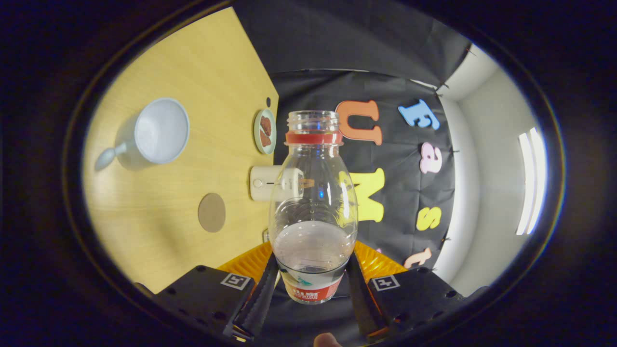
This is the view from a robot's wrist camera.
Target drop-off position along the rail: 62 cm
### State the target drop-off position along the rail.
62 cm

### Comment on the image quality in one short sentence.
The fisheye view is distorted with black edges, and the picture is slightly soft but clear enough to make out the main objects.

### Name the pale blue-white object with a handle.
a cup or small pot

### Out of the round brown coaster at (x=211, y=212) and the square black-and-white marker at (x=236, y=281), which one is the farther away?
the round brown coaster

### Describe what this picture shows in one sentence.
A gripper holds a clear plastic bottle beside a light wooden table with a few items on it, while colourful letters hang on a dark backdrop.

